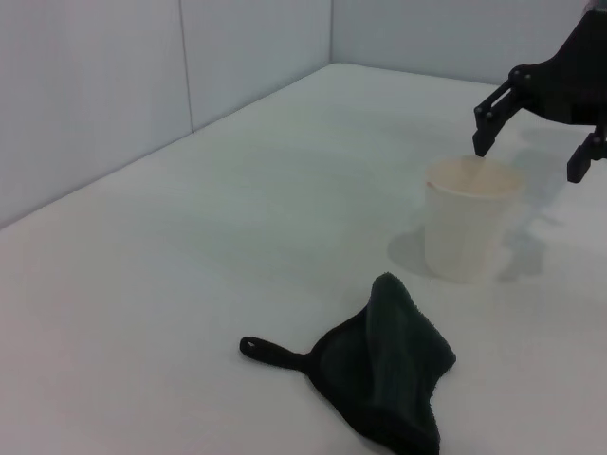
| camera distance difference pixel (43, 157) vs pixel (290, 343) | 14.3 cm. |
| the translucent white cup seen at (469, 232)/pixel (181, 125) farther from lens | Pixel (181, 125). |
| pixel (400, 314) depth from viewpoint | 37.9 cm. |
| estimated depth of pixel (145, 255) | 48.0 cm. |
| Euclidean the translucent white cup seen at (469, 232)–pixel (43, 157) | 38.1 cm. |
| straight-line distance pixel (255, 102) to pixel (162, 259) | 39.5 cm. |
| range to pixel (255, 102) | 81.1 cm. |
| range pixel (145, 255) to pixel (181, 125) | 25.7 cm. |
